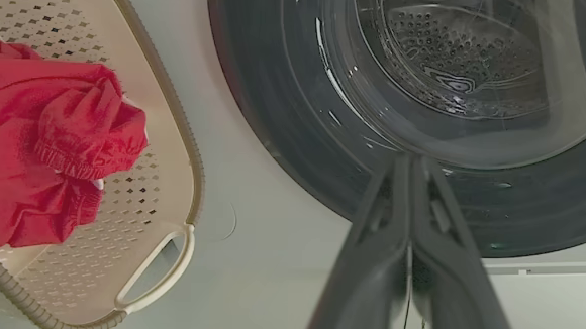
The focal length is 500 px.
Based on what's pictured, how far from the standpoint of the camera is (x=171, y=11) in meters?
0.47

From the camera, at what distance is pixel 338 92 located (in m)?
0.47

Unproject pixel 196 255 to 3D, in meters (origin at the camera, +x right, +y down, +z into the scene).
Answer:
(-0.109, 0.108, 0.643)

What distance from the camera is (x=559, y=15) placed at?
39.3 centimetres

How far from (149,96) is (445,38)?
11.27 inches

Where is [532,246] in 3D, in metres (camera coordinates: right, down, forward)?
(0.232, 0.084, 0.451)

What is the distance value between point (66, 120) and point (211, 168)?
6.08 inches

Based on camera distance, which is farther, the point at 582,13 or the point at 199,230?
the point at 199,230

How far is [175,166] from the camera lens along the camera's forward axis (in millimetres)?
537

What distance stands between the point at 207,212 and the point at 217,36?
230 millimetres

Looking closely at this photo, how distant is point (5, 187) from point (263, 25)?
0.22 meters

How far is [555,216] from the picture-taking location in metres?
0.44

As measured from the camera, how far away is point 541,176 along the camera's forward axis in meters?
0.44

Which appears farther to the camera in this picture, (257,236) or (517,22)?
(257,236)

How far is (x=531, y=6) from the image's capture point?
1.319 ft

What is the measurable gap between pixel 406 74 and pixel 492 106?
0.09 metres

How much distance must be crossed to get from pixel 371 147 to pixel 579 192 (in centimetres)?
20.4

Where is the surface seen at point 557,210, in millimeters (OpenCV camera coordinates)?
(250, 47, 435)

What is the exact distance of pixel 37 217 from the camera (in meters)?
0.47

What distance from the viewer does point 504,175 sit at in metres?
0.46
